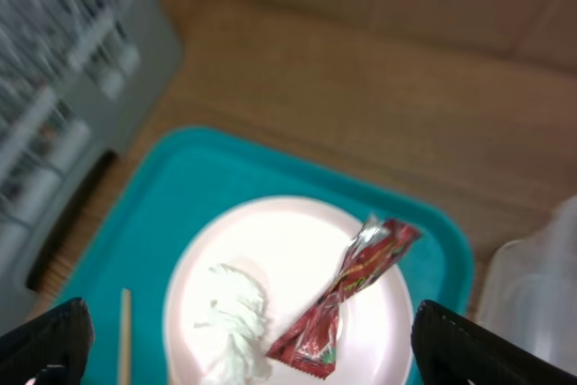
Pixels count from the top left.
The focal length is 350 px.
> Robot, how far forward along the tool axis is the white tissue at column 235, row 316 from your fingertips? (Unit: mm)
approx. 139 millimeters
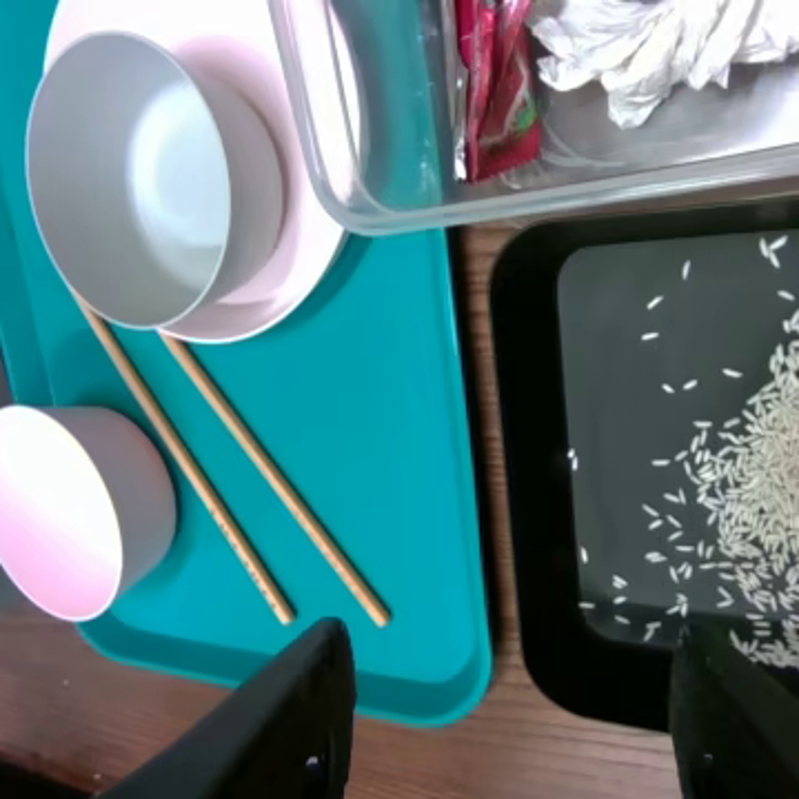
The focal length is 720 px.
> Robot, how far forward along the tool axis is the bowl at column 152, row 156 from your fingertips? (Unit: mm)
approx. 294 millimeters
